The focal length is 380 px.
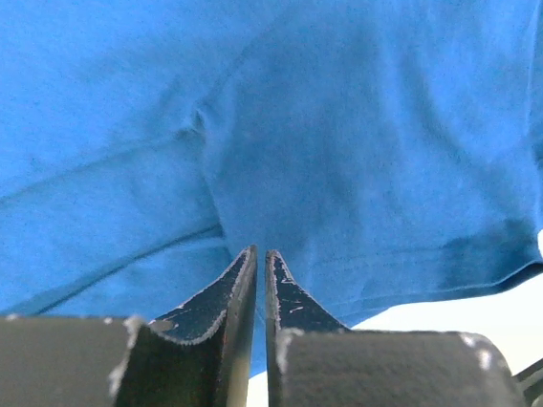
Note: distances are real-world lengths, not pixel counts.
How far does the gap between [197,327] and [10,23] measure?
0.469 feet

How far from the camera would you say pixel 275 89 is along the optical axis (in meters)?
0.16

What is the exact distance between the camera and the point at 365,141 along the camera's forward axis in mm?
183

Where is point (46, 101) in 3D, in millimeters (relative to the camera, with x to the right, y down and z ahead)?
(-90, -41, 151)

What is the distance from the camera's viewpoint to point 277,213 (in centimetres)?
17.8

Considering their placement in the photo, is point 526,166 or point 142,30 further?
point 526,166

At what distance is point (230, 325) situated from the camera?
0.08m

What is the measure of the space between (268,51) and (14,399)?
148 mm

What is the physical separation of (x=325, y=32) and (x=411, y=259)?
12.6cm

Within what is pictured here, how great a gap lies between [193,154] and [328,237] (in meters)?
0.08

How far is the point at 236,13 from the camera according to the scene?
0.489 ft

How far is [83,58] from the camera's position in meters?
0.15

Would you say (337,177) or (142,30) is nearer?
(142,30)

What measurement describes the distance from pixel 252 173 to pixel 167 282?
6.9 centimetres

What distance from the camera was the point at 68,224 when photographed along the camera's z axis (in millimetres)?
166

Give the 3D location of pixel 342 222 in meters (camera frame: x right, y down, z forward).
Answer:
(0.036, 0.009, 0.189)

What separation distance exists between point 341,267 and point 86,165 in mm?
131

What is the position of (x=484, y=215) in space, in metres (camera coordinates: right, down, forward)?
(0.118, 0.007, 0.204)

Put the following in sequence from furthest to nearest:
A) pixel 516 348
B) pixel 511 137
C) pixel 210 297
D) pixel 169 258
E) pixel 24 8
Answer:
pixel 516 348 > pixel 511 137 > pixel 169 258 > pixel 24 8 > pixel 210 297

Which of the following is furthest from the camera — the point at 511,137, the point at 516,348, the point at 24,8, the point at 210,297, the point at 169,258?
the point at 516,348

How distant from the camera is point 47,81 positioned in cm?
15.0

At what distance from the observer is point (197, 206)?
0.579 ft

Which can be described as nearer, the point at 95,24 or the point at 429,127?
the point at 95,24
